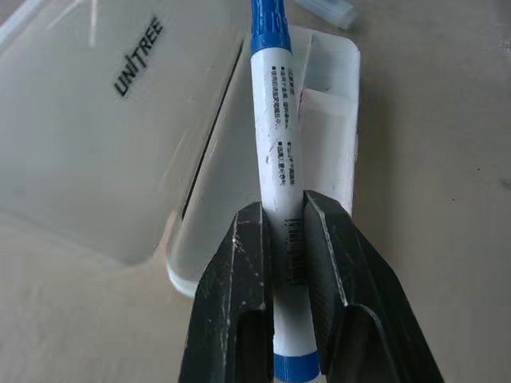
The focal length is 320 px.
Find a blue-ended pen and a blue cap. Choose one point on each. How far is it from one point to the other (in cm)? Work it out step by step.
Blue-ended pen: at (277, 132), depth ≈ 9.9 cm
Blue cap: at (270, 33), depth ≈ 10.7 cm
Gap across the image ≈ 3.6 cm
Depth gap = 10.7 − 9.9 = 0.8 cm
Total distance = √(gap across the image² + depth gap²) = √(3.6² + 0.8²) = 3.7 cm
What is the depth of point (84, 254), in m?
0.148
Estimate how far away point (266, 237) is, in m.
0.075
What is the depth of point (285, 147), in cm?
9.8
